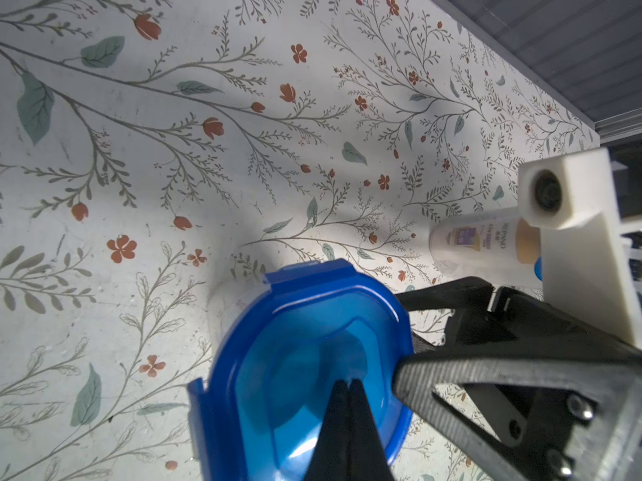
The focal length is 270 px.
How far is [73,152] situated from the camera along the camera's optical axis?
0.187m

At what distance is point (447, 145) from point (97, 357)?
39.1 centimetres

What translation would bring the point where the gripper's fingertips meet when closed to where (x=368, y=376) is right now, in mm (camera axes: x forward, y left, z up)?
(8, -10, 1)

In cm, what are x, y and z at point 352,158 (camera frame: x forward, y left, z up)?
(27.5, -3.4, 7.9)

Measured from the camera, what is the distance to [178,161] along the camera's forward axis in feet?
0.692

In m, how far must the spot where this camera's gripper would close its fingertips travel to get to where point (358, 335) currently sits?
0.019

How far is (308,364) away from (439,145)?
1.051 feet

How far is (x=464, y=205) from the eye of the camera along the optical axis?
1.146 feet

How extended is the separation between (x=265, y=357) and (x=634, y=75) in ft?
2.487

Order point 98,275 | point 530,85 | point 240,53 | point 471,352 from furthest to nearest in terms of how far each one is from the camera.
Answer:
1. point 530,85
2. point 240,53
3. point 98,275
4. point 471,352

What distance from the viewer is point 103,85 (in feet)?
0.637

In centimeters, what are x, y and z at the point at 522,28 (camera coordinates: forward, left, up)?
(39.6, -31.7, 31.2)

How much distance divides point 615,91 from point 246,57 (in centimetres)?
71.0

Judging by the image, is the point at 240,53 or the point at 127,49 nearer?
the point at 127,49

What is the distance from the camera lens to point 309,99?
0.257 meters

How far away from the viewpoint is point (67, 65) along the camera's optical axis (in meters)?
0.187

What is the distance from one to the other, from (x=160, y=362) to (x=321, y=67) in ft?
0.891

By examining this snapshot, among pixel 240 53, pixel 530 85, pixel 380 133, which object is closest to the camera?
pixel 240 53

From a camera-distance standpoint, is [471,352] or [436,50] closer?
[471,352]

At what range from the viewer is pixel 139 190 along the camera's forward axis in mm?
200

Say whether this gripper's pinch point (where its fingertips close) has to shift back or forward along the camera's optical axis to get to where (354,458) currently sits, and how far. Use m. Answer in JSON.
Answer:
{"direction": "back", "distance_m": 0.032}

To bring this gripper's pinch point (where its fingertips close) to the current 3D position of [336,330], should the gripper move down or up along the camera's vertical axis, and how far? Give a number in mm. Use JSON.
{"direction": "up", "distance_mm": 19}

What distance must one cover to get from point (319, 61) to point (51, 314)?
0.903 feet

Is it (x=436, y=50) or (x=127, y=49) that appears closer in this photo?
(x=127, y=49)

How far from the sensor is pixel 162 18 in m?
0.210

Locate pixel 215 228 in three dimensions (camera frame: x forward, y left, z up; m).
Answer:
(0.220, 0.082, 0.009)

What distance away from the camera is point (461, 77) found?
354 millimetres
